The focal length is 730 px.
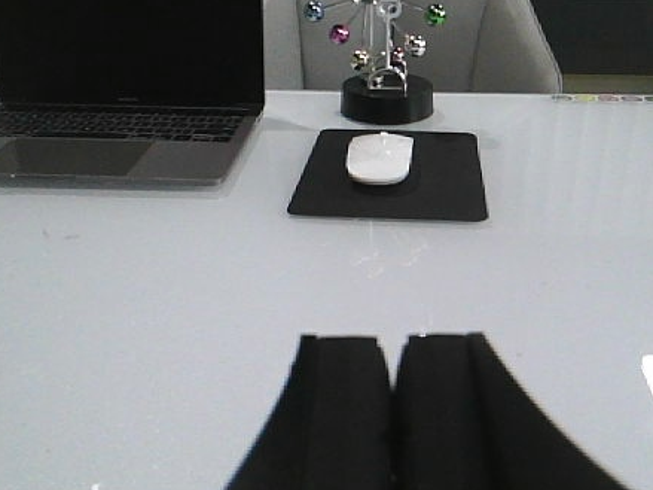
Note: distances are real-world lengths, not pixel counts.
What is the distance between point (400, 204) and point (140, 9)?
395 mm

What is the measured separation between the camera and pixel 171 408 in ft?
1.304

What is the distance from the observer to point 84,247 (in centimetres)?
55.5

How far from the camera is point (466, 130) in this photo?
2.497 ft

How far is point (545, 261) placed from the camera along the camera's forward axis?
519 mm

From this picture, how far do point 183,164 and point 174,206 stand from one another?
6.9cm

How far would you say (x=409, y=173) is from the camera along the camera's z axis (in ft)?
2.170

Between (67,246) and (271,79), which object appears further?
(271,79)

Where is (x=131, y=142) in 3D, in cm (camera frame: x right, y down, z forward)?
(-18.8, -10.0, 72.3)

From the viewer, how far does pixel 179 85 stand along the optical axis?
823 mm

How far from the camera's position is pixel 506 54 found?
941mm

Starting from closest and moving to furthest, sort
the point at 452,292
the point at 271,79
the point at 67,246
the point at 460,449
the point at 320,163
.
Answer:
the point at 460,449 < the point at 452,292 < the point at 67,246 < the point at 320,163 < the point at 271,79

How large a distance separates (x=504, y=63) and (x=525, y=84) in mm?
45

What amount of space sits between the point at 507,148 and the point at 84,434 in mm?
486

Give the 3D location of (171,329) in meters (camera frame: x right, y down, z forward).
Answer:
(-0.093, 0.051, 0.460)

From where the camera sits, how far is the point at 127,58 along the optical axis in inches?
32.25

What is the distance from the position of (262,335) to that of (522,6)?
2.275ft

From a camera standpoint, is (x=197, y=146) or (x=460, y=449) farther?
(x=197, y=146)

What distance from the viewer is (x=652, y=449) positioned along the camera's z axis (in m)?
0.358

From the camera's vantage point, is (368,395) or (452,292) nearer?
(368,395)

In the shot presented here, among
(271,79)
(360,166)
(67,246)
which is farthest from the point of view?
(271,79)

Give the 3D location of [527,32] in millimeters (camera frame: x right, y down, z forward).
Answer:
(262, -278, 927)

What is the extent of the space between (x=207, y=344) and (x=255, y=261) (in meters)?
0.099
